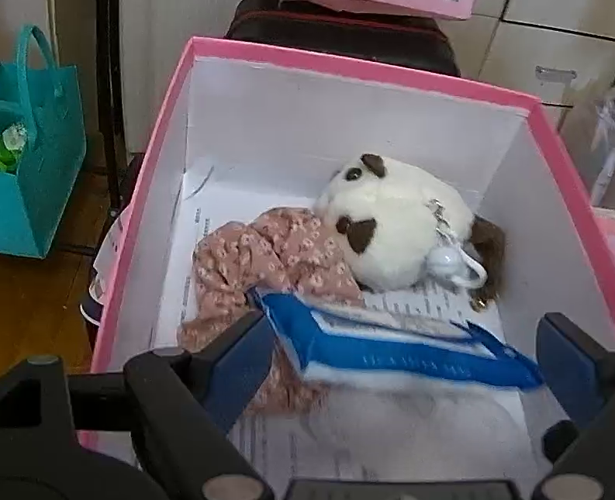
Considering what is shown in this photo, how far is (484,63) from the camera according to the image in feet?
3.52

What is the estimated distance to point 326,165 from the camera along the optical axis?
0.35 m

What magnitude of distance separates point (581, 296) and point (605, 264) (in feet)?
0.07

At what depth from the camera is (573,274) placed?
26.0cm

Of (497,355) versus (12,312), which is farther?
(12,312)

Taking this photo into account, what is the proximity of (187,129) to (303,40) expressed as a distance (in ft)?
1.69

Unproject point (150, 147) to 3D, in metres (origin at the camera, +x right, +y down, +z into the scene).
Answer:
(-0.065, -0.041, 0.231)

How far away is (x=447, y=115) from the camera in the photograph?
12.66 inches

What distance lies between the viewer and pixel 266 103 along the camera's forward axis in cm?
32.0

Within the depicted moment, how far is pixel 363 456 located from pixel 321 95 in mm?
192

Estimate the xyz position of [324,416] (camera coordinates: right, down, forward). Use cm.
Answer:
(0.6, 7.3, 24.8)

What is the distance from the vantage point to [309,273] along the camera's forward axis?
0.966 ft

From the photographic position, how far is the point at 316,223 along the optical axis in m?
0.30

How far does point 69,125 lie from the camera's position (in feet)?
3.12

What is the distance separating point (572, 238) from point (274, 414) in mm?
166

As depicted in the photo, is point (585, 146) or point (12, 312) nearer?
point (12, 312)

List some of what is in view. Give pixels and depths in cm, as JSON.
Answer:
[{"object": "pink flowered cloth", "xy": [267, 268], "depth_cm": 29.0}]

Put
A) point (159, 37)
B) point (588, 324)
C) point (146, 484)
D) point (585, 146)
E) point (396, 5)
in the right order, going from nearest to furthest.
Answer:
point (146, 484) → point (588, 324) → point (396, 5) → point (159, 37) → point (585, 146)
